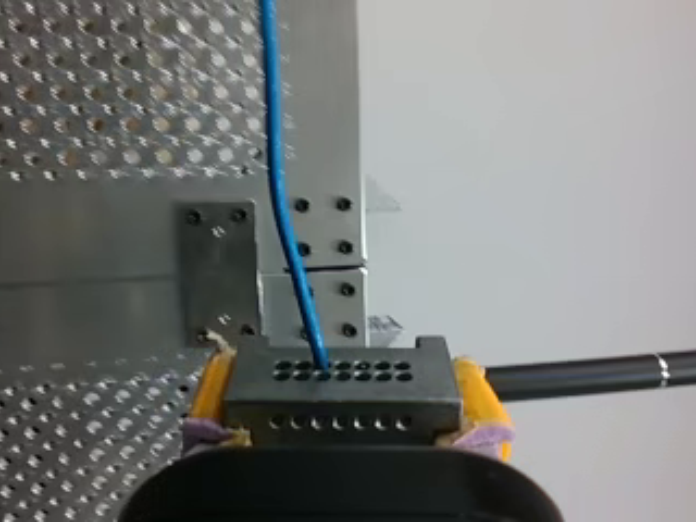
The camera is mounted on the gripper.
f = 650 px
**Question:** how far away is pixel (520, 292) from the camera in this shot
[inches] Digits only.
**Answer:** 19.4

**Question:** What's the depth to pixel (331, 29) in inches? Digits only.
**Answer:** 17.3

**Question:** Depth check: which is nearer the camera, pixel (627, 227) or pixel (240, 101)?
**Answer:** pixel (240, 101)

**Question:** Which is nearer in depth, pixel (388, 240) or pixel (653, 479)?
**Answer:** pixel (388, 240)

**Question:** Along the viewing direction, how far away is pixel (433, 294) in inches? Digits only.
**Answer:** 19.0

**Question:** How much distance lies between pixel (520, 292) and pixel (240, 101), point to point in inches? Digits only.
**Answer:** 9.6

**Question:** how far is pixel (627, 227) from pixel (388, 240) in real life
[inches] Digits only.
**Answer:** 7.2

